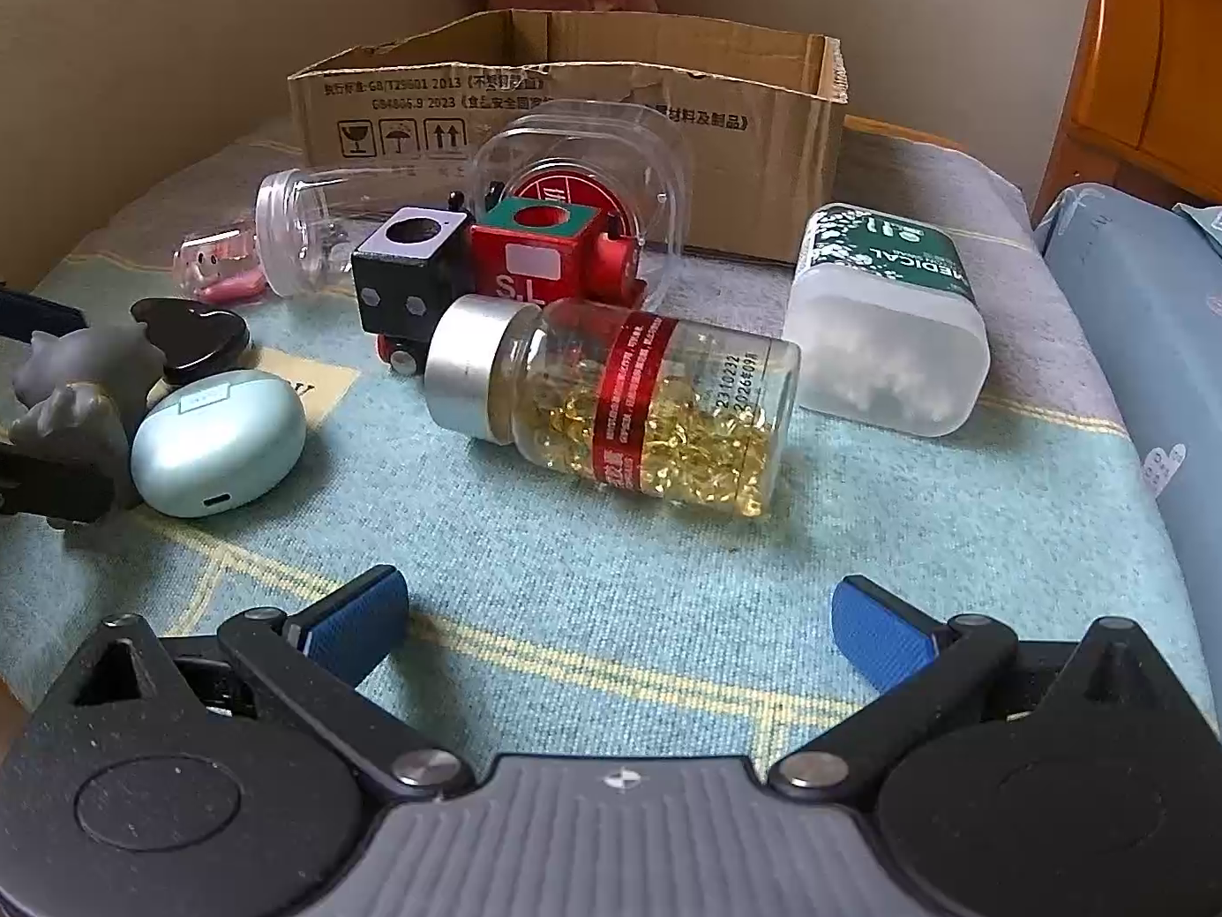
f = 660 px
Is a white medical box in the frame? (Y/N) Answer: Y
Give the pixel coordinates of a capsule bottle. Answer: (636, 407)
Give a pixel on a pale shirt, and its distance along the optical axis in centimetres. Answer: not in view
